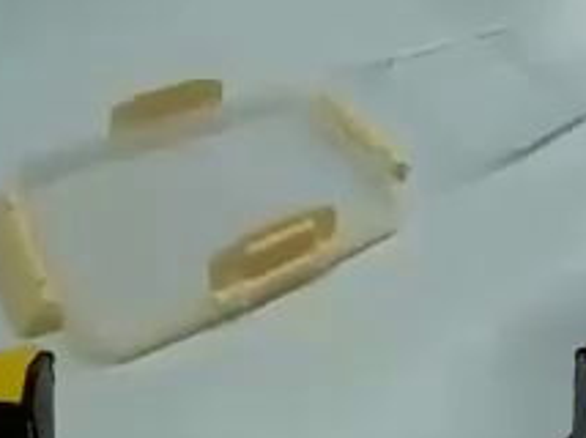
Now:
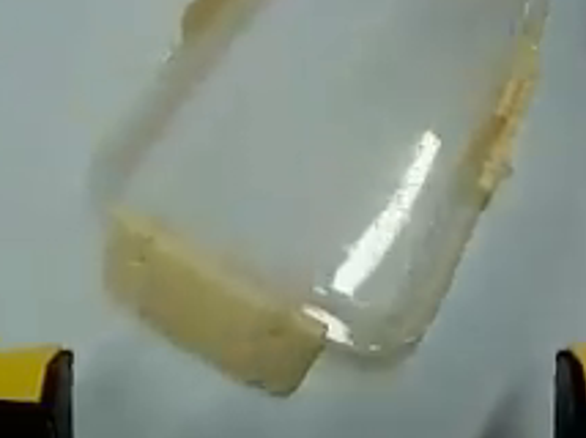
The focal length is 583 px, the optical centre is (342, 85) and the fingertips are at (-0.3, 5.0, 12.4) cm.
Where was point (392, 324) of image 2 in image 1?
[108, 342]
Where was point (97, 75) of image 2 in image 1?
[59, 123]
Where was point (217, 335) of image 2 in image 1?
[13, 288]
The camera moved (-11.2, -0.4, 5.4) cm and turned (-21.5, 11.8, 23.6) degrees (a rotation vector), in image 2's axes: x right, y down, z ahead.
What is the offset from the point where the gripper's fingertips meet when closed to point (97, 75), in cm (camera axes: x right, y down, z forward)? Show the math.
Match in image 1: (59, 123)
Lens distortion: large, but it mostly cancels out here
Corrected for the turn = (59, 123) rotated by (21.5, -11.8, -23.6) degrees = (-110, 52)
Shift in x = -110 - 97 = -207 px
Pixels from centre = -110 - 342 = -452 px
Depth = (focal length * move right - pixels from centre * move ahead) / shift = (583 * (-11.2) - (-452) * 5.4) / (-207) = (-6529.6 - (-2440.8)) / (-207) = -4088.8 / (-207) = 19.8 cm
Right of the camera: about -8.9 cm
Down from the camera: about -0.4 cm
From the fingertips = (right, down, depth) - fingertips = (-8.9, -0.4, 19.8) - (-0.3, 5.0, 12.4) = (-8.6, -5.4, 7.4) cm
Between the fingers? no
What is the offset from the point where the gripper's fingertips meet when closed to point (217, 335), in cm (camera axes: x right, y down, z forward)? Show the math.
Match in image 1: (13, 288)
Lens distortion: too large to triangulate
Estimated depth: about 14.4 cm
Right of the camera: about -3.4 cm
Down from the camera: about 6.7 cm
From the fingertips = (right, down, depth) - fingertips = (-3.4, 6.7, 14.4) - (-0.3, 5.0, 12.4) = (-3.1, 1.7, 2.0) cm
Between the fingers? no
